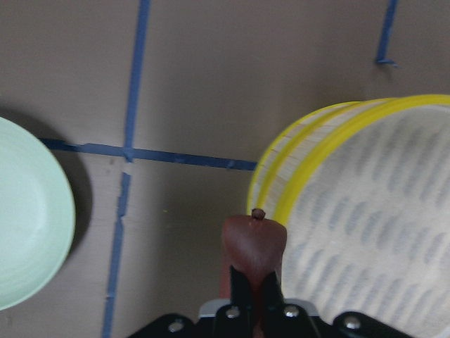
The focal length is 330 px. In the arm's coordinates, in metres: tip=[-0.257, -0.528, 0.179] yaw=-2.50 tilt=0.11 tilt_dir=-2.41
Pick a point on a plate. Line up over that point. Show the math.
Plate: at (36, 198)
Going straight down, the gripper lands at: (220, 205)
Error right in the picture ≈ -0.186 m
Error up in the picture ≈ 0.015 m
Picture right, in the arm's axes = (cos(yaw), sin(yaw)) = (cos(-2.50), sin(-2.50)) = (-0.801, -0.598)
Picture up, in the arm's axes = (-sin(yaw), cos(yaw)) = (0.598, -0.801)
Move = error right * picture right + error up * picture up = -0.186 * (-0.801, -0.598) + 0.015 * (0.598, -0.801) = (0.158, 0.099) m
Target = tip + move = (-0.257, -0.528) + (0.158, 0.099) = (-0.099, -0.429) m
Length of the move = sqrt(0.158^2 + 0.099^2) = 0.186 m
Lined up before the move (within 0.02 m)? 0.186 >= 0.02, so no
